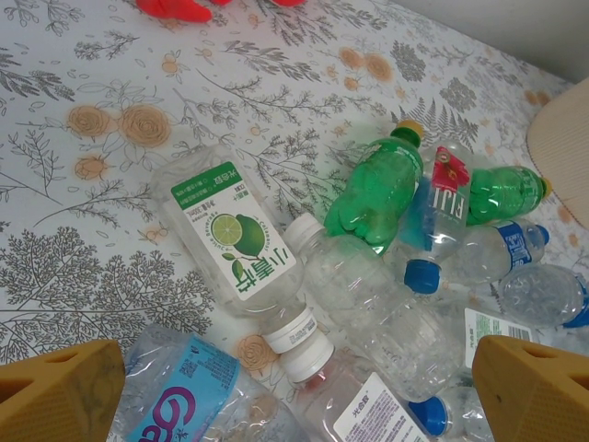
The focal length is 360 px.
Using pixel coordinates with the origin at the top-left corner, does the red plush toy have a larger x value than the green bottle at (381, 186)?
no

Imagine wiping the image blank with a sideways stroke beginning at the right border. Does the red plush toy vanish ahead of the centre point?
no

Calling sorted(objects, key=lambda o: o.y) on pixel coordinates with y pointing down, which is first, the green bottle at (381, 186) or the red plush toy?
the red plush toy

